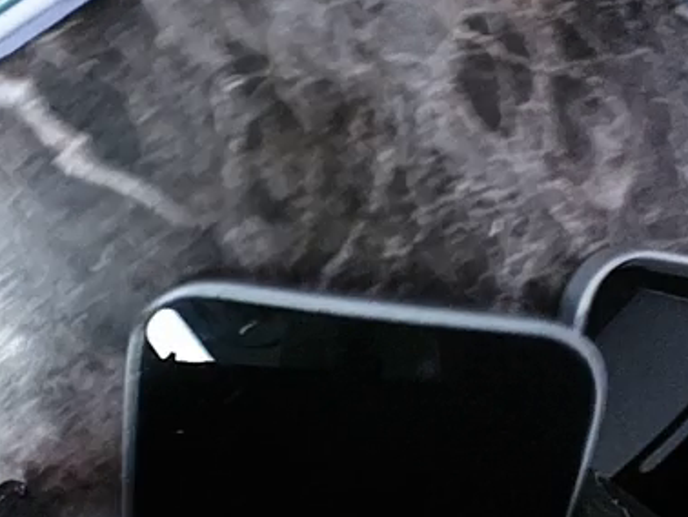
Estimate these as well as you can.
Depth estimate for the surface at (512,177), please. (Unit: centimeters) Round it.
10 cm.
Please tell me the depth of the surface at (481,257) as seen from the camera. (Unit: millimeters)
100 mm.
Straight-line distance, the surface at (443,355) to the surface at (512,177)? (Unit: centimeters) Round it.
3 cm.
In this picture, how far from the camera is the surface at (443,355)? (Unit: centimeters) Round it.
9 cm.
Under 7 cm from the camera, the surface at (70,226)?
No.
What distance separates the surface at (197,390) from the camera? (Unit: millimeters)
89 mm.
